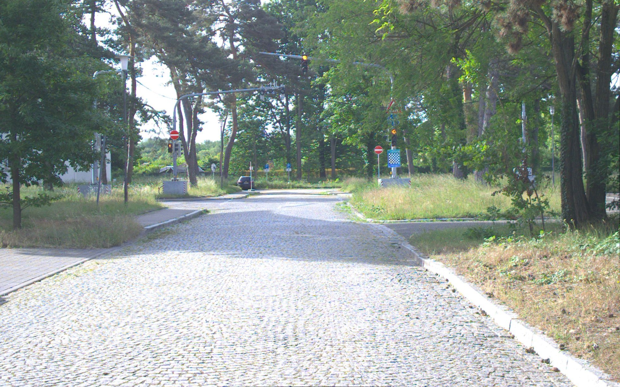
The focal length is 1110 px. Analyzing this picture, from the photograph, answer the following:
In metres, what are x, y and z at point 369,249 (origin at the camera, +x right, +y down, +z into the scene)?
(1.27, 1.21, 22.66)

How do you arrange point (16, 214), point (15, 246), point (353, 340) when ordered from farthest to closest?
point (16, 214)
point (15, 246)
point (353, 340)

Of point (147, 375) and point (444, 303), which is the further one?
point (444, 303)

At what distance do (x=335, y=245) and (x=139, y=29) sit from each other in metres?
48.2

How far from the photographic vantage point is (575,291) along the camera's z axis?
1208 cm

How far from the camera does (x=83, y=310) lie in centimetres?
1280

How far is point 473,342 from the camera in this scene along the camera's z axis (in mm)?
10131

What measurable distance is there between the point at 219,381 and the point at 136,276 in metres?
8.99

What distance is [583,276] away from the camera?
12.5 meters

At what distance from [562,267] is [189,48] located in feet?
200

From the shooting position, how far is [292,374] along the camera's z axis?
27.4ft

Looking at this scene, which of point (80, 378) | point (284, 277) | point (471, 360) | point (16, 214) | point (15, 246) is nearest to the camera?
point (80, 378)

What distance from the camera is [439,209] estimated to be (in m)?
34.6

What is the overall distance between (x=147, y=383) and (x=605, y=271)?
6.21m

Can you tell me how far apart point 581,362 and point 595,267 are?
15.8 feet

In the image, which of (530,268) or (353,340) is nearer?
(353,340)

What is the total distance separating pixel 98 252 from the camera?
76.4 ft

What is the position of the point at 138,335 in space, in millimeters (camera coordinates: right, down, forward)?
(-1595, 1363, 10391)

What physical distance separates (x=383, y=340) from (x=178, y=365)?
2.21 m

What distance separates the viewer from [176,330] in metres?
10.7

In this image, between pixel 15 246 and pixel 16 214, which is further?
pixel 16 214

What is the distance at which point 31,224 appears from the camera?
88.0 feet

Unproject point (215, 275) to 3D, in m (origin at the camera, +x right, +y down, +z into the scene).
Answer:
(-1.39, 1.28, 16.58)
